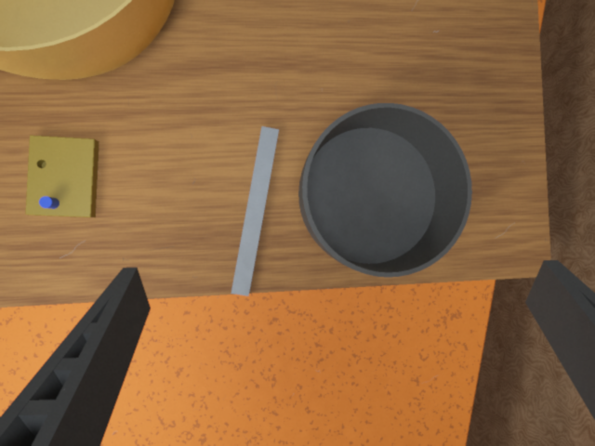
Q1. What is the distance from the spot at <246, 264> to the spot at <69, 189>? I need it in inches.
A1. 6 inches

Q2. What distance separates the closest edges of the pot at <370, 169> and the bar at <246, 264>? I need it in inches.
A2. 1 inch

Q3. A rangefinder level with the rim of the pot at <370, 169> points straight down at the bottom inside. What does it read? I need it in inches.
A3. 2 inches

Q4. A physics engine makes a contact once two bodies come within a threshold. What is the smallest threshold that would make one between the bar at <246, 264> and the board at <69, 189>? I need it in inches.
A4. 5 inches

